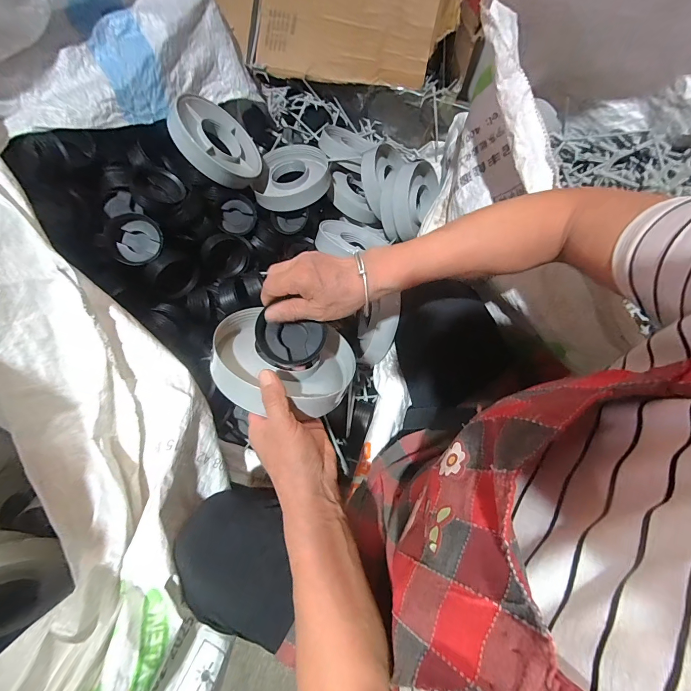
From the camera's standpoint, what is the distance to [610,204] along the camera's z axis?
0.912ft

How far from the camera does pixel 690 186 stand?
1.616 ft

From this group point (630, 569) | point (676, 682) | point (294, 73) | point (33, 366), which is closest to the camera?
point (676, 682)

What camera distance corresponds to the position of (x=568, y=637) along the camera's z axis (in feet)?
0.490

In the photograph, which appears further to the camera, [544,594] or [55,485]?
[55,485]

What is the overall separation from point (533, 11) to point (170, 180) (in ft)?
1.932

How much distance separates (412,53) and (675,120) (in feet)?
1.824

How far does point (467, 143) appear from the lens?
530 millimetres

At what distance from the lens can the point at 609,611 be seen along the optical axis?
14.4cm

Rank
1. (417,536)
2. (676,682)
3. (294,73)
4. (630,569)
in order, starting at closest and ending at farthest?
(676,682) < (630,569) < (417,536) < (294,73)

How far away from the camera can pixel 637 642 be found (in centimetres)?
13.0

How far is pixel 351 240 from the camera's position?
0.656 meters

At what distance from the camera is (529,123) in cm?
37.7

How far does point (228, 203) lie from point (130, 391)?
1.293 feet

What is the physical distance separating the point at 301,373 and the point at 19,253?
35.5cm

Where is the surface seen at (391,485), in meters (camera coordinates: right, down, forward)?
(0.064, 0.194, 0.461)

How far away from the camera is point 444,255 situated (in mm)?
318

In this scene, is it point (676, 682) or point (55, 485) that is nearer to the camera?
point (676, 682)

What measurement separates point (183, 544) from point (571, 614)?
334 mm

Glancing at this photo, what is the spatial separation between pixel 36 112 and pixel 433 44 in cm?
75.3

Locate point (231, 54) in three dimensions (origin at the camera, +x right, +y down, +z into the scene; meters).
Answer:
(-0.211, -0.536, 0.615)

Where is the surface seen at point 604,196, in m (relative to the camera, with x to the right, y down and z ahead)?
(0.224, -0.130, 0.289)

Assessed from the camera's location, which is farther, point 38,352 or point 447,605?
point 38,352
